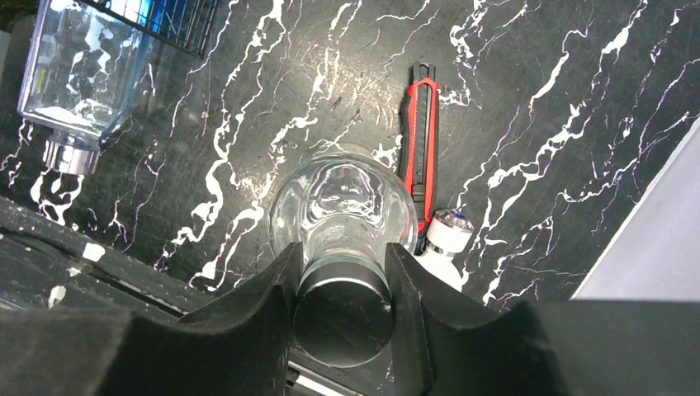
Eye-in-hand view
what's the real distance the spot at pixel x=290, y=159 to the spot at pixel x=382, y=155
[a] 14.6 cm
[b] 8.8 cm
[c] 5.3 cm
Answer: [b] 8.8 cm
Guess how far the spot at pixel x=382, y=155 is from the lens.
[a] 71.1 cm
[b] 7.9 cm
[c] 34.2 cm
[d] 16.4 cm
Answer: [c] 34.2 cm
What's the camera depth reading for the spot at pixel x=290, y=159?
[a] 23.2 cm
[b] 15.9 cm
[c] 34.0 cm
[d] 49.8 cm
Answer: [c] 34.0 cm
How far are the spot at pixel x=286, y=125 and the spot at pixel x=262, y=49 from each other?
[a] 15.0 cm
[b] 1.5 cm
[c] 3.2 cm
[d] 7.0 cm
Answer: [d] 7.0 cm
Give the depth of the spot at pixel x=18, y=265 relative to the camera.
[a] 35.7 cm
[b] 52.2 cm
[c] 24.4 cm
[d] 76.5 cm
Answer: [a] 35.7 cm
